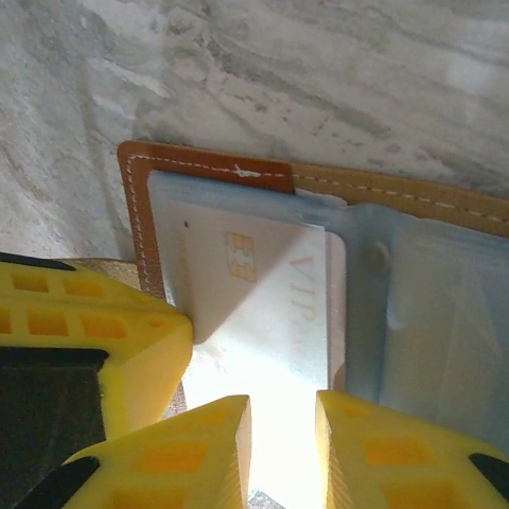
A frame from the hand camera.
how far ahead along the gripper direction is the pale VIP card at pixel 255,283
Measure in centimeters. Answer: That'd be 1.4 centimeters.
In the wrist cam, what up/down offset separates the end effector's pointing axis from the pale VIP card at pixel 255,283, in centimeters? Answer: It's 2.5 centimeters up.
